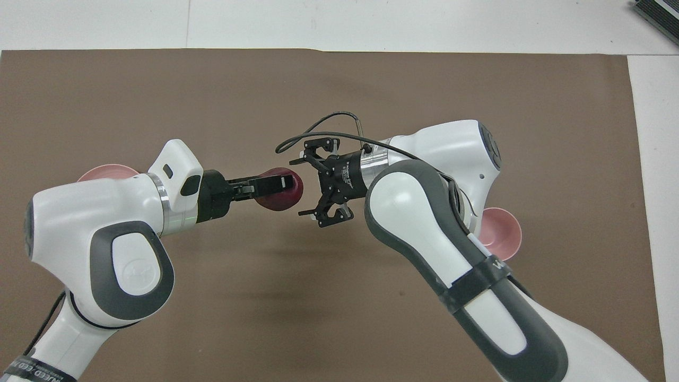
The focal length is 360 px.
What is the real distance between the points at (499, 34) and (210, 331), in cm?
102.3
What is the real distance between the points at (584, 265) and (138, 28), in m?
1.252
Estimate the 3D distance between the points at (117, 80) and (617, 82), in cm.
127.3
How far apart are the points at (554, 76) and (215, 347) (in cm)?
105.9
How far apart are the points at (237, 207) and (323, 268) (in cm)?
25.2
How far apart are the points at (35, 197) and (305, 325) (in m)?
0.590
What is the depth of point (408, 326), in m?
0.845
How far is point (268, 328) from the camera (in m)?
0.831
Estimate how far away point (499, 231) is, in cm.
86.0
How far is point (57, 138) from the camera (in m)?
0.892
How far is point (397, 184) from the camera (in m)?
0.392
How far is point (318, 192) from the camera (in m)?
0.882
